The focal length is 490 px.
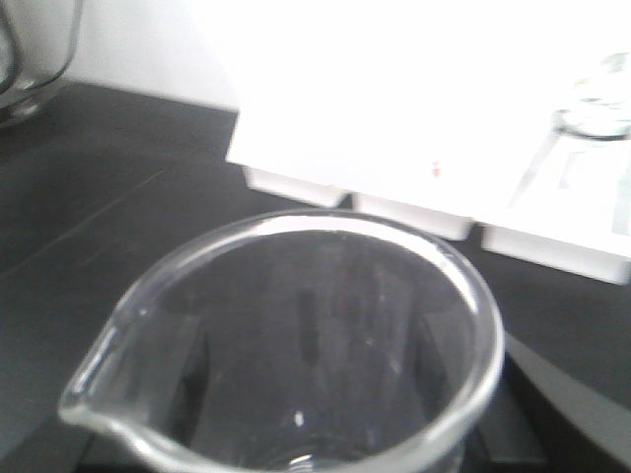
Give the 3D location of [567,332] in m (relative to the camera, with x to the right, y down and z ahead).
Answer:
(0.226, 0.101, 0.444)

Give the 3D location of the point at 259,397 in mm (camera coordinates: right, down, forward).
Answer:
(-13, 42, 116)

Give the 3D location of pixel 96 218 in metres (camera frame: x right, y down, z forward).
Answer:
(-0.285, -0.004, 0.636)

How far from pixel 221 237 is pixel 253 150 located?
0.546m

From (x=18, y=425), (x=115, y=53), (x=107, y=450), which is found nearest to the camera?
(x=107, y=450)

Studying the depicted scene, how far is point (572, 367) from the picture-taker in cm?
41.4

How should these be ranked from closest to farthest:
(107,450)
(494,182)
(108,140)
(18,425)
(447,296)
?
(107,450) → (447,296) → (18,425) → (494,182) → (108,140)

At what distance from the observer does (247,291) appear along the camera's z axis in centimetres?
11.5

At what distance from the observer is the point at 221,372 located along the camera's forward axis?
0.377 feet

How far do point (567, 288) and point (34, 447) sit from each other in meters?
0.509

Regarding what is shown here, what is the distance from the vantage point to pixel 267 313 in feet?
0.385

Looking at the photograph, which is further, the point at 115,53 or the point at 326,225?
the point at 115,53

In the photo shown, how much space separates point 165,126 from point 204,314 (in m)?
0.799

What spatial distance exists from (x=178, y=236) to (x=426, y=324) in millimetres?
523

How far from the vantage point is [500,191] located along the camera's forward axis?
1.665 feet

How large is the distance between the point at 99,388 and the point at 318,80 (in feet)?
2.286

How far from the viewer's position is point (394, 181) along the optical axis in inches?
25.11

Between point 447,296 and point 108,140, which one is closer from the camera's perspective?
point 447,296

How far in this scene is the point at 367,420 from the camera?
116 mm

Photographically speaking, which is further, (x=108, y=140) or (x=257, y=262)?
(x=108, y=140)

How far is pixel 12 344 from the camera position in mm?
469

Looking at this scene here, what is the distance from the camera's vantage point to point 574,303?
1.550ft
